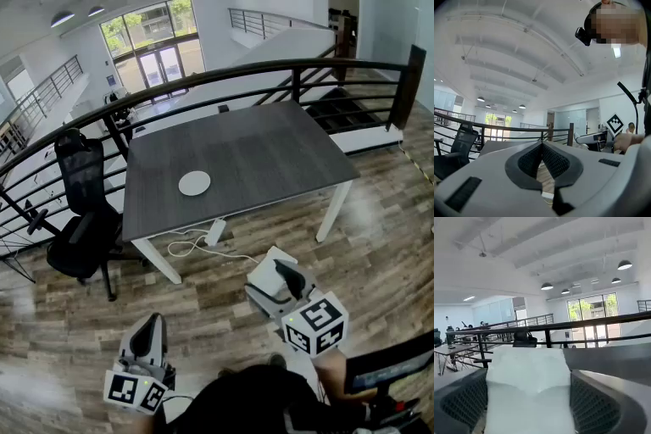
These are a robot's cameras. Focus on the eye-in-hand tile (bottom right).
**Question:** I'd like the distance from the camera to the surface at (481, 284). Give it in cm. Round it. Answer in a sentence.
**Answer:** The z-distance from the camera to the surface at (481, 284) is 327cm.

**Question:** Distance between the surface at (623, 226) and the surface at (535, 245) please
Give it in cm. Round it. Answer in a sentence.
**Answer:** distance from the surface at (623, 226) to the surface at (535, 245) is roughly 246cm

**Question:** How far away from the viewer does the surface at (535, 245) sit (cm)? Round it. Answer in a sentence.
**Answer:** The surface at (535, 245) appears at a camera distance of 314cm.

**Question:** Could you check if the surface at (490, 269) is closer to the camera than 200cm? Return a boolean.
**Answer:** False

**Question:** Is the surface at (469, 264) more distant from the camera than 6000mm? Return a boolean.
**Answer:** False

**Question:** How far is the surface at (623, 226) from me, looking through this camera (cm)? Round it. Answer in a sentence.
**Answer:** The camera sees the surface at (623, 226) at a depth of 241cm.

